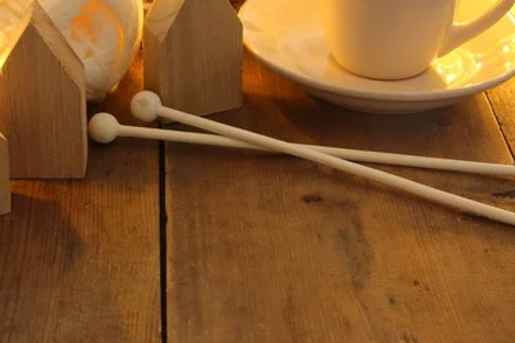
Question: What is the distance between the white saucer located at [329, 82] and the wooden knitting needle located at [114, 129], measured point to point? Tell me briefly.
Answer: About 4.3 in, straight-line.

Question: How far away does the cup handle located at [497, 7] sit from the point where this was shot? Tell me briefly.
Answer: Roughly 29.8 in.

Question: How far away does the wooden knitting needle located at [114, 129] sit from the point where this was shot? Tell me briefly.
Answer: Estimated at 28.5 in.

Question: Quick one: depth of the white saucer located at [329, 82]? Tell me briefly.
Answer: That's 29.5 in.

Question: Find the depth of the wooden house figurine located at [41, 104]. Tell me briefly.
Answer: Roughly 27.4 in from the viewpoint.

Question: How far is the cup handle located at [497, 7] to the wooden house figurine located at [41, 104]? Tell me briefly.
Answer: approx 9.1 in

